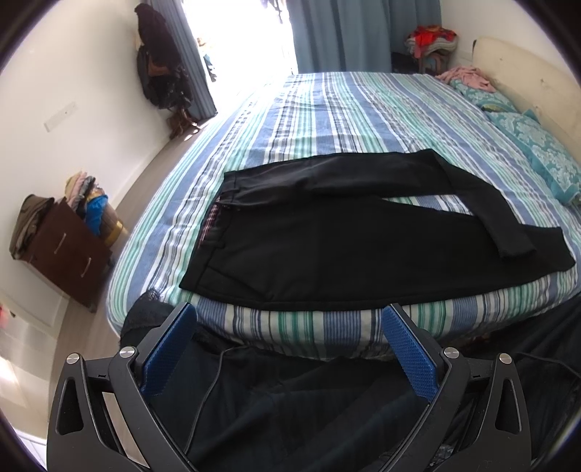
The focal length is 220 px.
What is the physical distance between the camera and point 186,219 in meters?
0.494

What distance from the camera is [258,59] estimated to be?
2.261m

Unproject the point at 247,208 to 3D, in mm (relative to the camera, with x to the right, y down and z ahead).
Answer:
(-83, -65, 451)

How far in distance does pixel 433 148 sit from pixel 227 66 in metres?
3.141

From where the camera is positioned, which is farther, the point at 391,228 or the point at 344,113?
the point at 344,113

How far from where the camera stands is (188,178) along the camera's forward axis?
2.026 feet

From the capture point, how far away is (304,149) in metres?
0.604

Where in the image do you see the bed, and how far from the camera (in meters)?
(327,120), 0.721 meters

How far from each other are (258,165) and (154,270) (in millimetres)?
381

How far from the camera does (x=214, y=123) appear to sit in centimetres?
89.6

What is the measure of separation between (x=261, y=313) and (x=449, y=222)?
38.7 centimetres

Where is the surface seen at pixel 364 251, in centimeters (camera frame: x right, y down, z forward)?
(12.4, 1.8, 34.7)

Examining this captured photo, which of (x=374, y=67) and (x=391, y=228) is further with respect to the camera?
(x=374, y=67)

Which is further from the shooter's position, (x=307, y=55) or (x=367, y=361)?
(x=307, y=55)

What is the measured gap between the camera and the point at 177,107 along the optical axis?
1924 mm

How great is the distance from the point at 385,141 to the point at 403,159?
13.0 centimetres

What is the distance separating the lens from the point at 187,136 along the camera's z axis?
2107 mm

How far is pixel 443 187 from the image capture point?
42.5 centimetres

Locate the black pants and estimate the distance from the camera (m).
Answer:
(327, 251), 0.359 m
